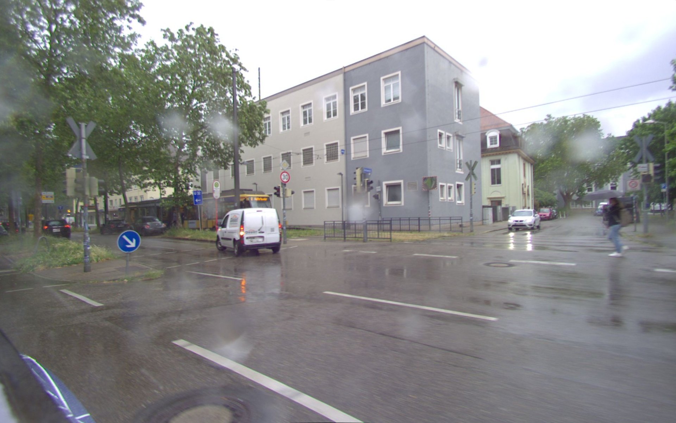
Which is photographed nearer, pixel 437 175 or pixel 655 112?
pixel 437 175

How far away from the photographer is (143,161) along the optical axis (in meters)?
31.1

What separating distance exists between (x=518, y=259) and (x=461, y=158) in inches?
821

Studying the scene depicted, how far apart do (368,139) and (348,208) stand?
5.67 metres

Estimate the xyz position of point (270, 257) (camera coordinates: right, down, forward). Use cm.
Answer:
(-226, 165, 1271)

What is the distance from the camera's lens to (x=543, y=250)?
11.0 metres

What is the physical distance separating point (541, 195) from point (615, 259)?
64.8 meters

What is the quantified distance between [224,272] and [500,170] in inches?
2024

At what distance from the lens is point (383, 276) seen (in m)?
26.5

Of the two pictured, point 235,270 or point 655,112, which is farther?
point 655,112

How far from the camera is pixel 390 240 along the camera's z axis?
55.2 ft

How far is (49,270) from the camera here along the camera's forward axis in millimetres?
12140

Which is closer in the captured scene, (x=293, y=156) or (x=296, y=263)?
(x=296, y=263)

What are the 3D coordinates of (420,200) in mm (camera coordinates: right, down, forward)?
(6123, -703, 24642)

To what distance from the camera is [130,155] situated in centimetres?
2872

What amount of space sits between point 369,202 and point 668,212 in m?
51.0

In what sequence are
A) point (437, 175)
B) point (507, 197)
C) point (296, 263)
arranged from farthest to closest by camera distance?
point (507, 197) > point (437, 175) > point (296, 263)

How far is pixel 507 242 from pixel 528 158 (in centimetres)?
4690

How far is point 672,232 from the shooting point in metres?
16.7

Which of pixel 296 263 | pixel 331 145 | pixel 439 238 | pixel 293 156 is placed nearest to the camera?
pixel 296 263

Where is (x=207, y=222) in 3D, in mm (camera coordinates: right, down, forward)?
(-10125, 960, 28502)

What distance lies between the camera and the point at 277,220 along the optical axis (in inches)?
520

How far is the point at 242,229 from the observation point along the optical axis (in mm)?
12651
